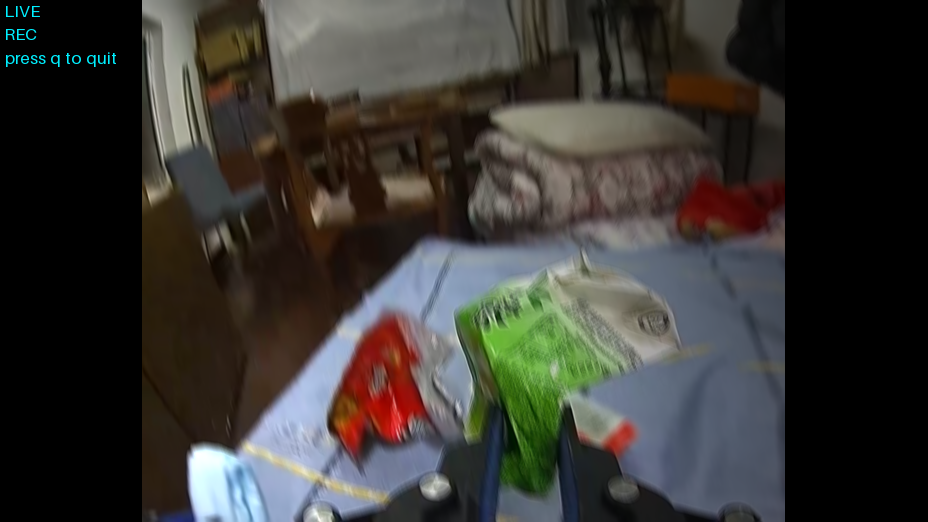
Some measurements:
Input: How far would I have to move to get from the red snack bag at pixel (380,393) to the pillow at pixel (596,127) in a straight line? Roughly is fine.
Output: ~104 cm
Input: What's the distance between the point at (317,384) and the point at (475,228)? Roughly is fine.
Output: ~109 cm
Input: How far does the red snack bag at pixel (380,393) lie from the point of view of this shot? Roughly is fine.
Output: ~23 cm
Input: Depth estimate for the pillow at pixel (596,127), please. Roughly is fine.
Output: ~104 cm
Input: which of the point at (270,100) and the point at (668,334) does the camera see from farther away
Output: the point at (270,100)
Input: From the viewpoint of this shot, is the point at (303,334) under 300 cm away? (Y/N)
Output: Y
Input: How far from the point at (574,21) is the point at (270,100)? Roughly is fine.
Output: ~238 cm
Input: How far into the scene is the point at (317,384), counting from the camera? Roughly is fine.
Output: ~31 cm
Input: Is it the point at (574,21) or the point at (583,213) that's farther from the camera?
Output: the point at (574,21)
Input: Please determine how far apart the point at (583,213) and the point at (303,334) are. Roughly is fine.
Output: ~107 cm
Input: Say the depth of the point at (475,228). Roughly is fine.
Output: ~137 cm
